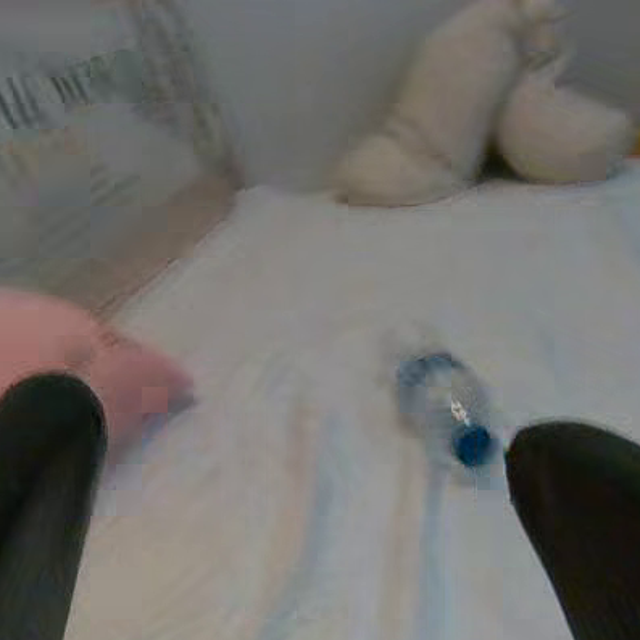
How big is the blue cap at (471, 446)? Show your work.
True size ≈ 2.7 cm
Endpoints: (453, 446), (494, 446)
Apparent size = 494 − 453 = 41 px
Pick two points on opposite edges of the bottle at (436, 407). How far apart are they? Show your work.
True size ≈ 5.9 cm
Endpoints: (411, 424), (477, 380)
Apparent size = √((477 − 411)² + (424 − 380)²) = 79 px
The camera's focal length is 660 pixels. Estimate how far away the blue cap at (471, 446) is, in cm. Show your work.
Depth = focal length × true size / apparent size = 660 × 2.7 / 41 = 43.5 cm
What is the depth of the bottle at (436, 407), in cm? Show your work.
Depth = focal length × true size / apparent size = 660 × 5.9 / 79 = 49.3 cm
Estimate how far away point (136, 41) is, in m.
1.08
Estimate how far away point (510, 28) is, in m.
1.01
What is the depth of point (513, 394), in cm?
55.1
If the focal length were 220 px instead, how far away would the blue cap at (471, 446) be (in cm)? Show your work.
Depth = focal length × true size / apparent size = 220 × 2.7 / 41 = 14.5 cm
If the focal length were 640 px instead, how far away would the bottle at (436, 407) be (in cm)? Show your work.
Depth = focal length × true size / apparent size = 640 × 5.9 / 79 = 47.8 cm
